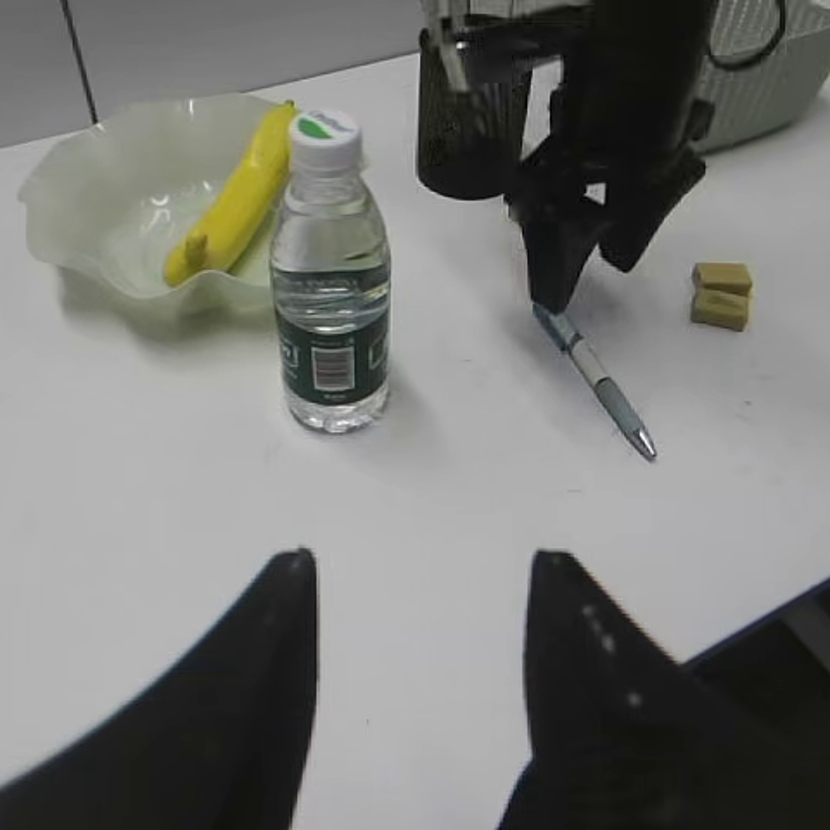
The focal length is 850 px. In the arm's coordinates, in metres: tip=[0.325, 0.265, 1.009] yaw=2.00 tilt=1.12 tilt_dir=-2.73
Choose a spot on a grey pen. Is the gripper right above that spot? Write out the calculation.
Grey pen: at (561, 329)
Where the gripper would land: below the picture
Error right in the picture ≈ 0.098 m
Error up in the picture ≈ 0.311 m
Picture right, in the arm's axes = (cos(yaw), sin(yaw)) = (cos(2.00), sin(2.00)) = (-0.416, 0.909)
Picture up, in the arm's axes = (-sin(yaw), cos(yaw)) = (-0.909, -0.416)
Move = error right × picture right + error up × picture up = 0.098 × (-0.416, 0.909) + 0.311 × (-0.909, -0.416) = (-0.323, -0.040) m
Target = tip + move = (0.325, 0.265) + (-0.323, -0.040) = (0.002, 0.225) m
Distance to move = √((-0.323)² + (-0.040)²) = 0.325 m
Lined up (within 0.02 m)? 0.325 ≥ 0.02, so no
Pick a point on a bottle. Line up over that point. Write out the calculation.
Bottle: at (329, 251)
Where the gripper would land: below the picture
Error right in the picture ≈ -0.033 m
Error up in the picture ≈ 0.241 m
Picture right, in the arm's axes = (cos(yaw), sin(yaw)) = (cos(2.00), sin(2.00)) = (-0.416, 0.909)
Picture up, in the arm's axes = (-sin(yaw), cos(yaw)) = (-0.909, -0.416)
Move = error right × picture right + error up × picture up = -0.033 × (-0.416, 0.909) + 0.241 × (-0.909, -0.416) = (-0.205, -0.130) m
Target = tip + move = (0.325, 0.265) + (-0.205, -0.130) = (0.120, 0.135) m
Distance to move = √((-0.205)² + (-0.130)²) = 0.243 m
Lined up to begin with (within 0.02 m)? 0.243 ≥ 0.02, so no
